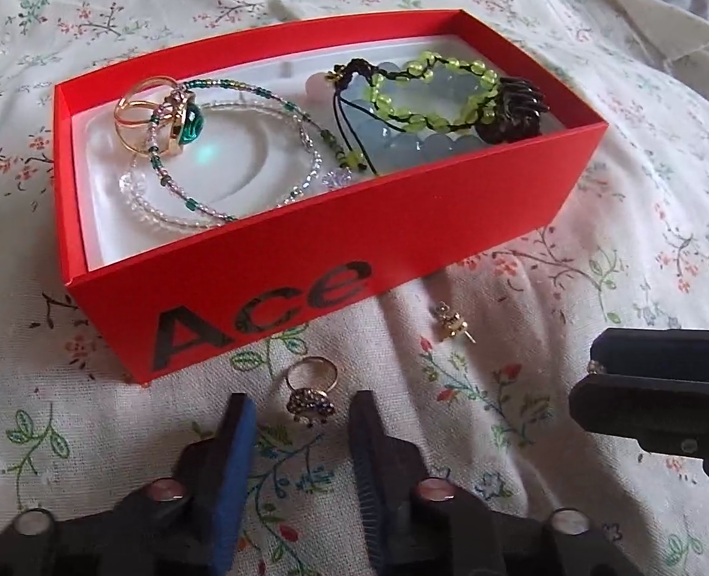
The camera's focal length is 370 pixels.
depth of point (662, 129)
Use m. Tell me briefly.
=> 0.270 m, roughly.
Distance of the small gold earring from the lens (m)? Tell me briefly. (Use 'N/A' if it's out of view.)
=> Around 0.153 m.
